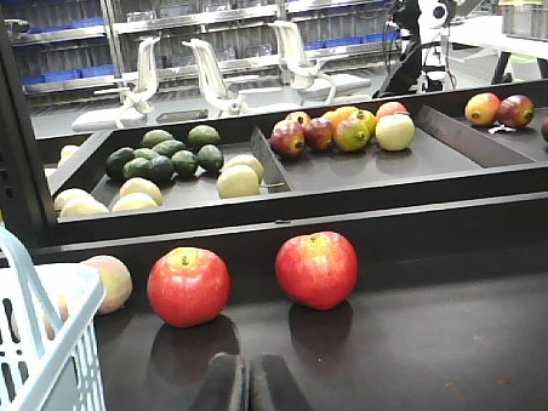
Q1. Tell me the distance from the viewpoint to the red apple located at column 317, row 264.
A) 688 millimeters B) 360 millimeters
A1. A) 688 millimeters

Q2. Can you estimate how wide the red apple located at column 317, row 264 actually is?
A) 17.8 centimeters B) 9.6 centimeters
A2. B) 9.6 centimeters

